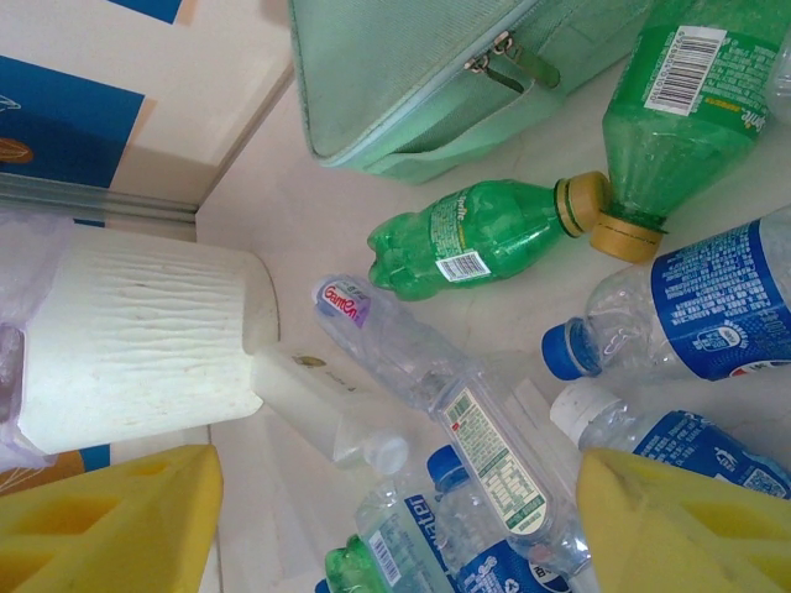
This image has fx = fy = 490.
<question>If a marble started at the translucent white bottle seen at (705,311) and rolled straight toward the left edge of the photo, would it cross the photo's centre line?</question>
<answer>yes</answer>
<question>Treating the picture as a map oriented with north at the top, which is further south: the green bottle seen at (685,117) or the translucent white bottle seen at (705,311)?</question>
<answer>the translucent white bottle</answer>
